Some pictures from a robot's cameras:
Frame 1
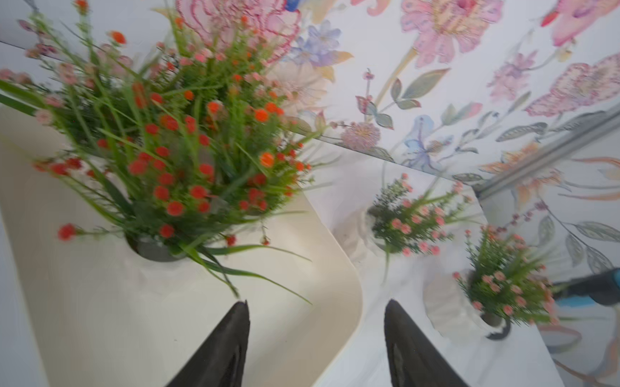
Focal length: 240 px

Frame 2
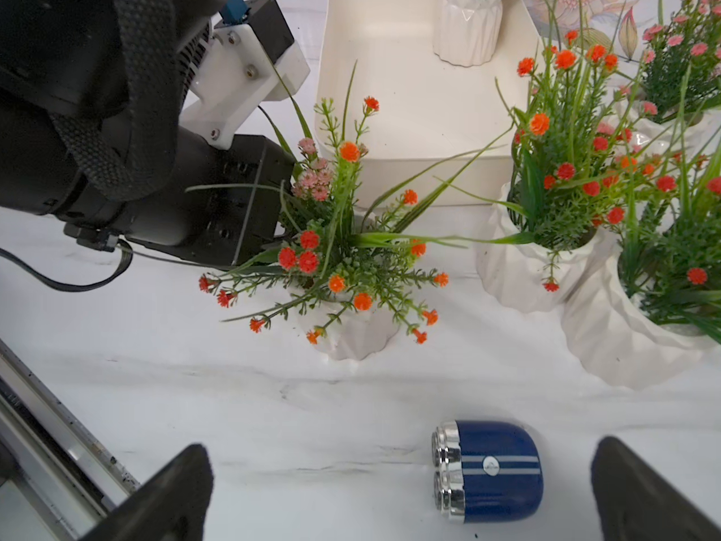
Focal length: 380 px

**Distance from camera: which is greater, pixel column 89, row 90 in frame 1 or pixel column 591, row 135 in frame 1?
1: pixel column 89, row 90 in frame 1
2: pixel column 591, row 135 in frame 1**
2: pixel column 591, row 135 in frame 1

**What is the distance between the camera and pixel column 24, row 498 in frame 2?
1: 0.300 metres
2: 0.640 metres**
1: 0.300 metres

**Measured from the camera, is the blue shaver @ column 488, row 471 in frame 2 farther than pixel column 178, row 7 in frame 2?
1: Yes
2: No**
1: Yes

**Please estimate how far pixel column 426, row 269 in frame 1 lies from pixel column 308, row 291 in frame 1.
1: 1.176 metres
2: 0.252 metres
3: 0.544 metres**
2: 0.252 metres

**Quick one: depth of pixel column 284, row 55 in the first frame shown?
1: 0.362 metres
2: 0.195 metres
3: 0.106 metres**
1: 0.362 metres

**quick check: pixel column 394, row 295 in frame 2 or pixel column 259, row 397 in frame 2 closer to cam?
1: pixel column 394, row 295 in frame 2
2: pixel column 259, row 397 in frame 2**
1: pixel column 394, row 295 in frame 2

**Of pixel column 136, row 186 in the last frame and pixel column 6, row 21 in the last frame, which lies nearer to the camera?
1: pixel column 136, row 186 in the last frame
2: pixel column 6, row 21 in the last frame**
2: pixel column 6, row 21 in the last frame

